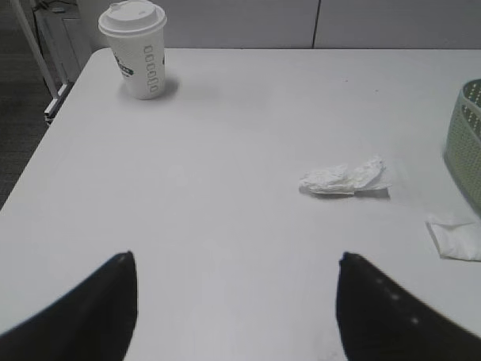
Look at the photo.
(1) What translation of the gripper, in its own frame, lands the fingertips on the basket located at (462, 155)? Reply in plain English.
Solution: Go 259 mm right, 57 mm down and 326 mm forward.
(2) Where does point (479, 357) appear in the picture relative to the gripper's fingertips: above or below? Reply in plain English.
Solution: Point (479, 357) appears below the gripper's fingertips in the picture.
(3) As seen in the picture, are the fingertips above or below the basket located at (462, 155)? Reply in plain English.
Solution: The fingertips appear below the basket located at (462, 155) in the picture.
